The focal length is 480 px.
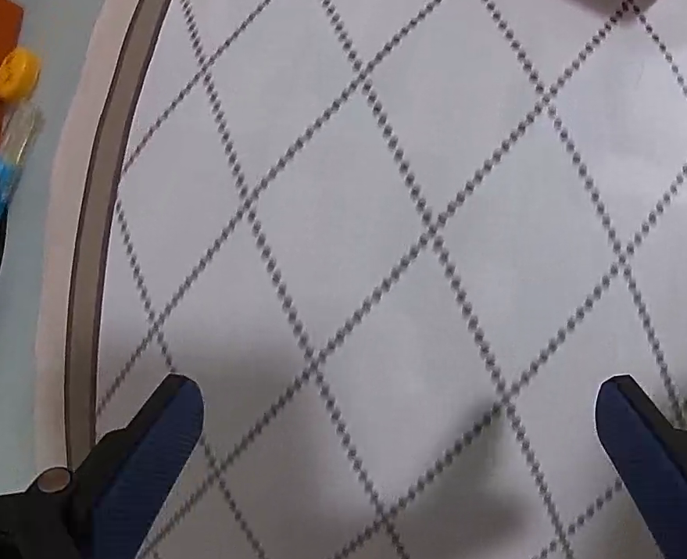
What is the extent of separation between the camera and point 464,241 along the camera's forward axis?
157 millimetres

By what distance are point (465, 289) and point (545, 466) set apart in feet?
0.232

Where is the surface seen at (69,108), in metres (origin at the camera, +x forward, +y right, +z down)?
(0.197, -0.136, -0.079)

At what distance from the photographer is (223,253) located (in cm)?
17.6

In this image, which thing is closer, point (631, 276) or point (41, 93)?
point (631, 276)

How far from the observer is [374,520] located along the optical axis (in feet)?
0.536

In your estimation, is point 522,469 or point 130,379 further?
point 130,379

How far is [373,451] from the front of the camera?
0.536 ft

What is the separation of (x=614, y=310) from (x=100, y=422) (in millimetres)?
214

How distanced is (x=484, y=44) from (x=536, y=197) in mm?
61

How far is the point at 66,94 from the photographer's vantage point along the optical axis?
203 millimetres

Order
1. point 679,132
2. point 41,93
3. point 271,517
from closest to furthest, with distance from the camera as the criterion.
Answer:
point 679,132, point 271,517, point 41,93

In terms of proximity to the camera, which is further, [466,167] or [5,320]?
[5,320]

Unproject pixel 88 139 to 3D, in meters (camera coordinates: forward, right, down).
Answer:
(0.193, -0.119, -0.061)

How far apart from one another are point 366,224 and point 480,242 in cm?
3.9

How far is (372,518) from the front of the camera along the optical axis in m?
0.163

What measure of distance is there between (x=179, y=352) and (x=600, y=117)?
0.595 ft

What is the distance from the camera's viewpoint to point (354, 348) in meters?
0.165

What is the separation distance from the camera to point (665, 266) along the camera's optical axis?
0.463 ft

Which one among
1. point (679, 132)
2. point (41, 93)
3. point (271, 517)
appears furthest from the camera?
point (41, 93)

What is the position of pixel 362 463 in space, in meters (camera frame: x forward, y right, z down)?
(0.164, 0.006, 0.066)

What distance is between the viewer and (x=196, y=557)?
0.180 m

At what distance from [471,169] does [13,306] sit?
0.232 metres
